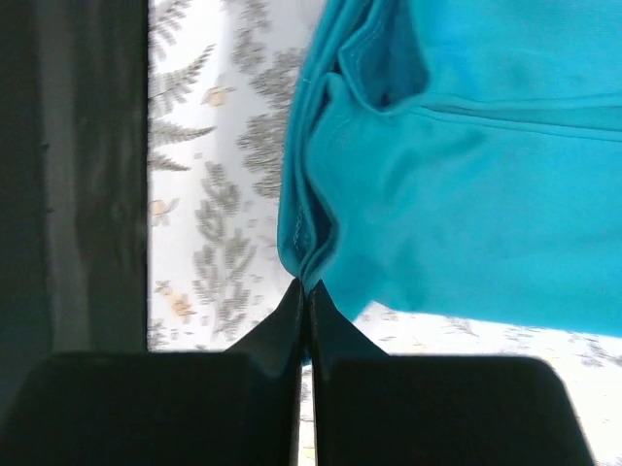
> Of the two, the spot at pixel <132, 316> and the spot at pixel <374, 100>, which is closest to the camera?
The spot at pixel <374, 100>
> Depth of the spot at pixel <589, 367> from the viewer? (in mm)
226 mm
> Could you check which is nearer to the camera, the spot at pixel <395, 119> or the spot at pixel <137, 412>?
The spot at pixel <137, 412>
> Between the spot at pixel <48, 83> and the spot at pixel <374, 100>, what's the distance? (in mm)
186 mm
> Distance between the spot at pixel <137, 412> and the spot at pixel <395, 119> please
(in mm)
193 mm
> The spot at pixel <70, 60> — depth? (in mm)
213 mm
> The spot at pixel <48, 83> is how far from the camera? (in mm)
216 mm
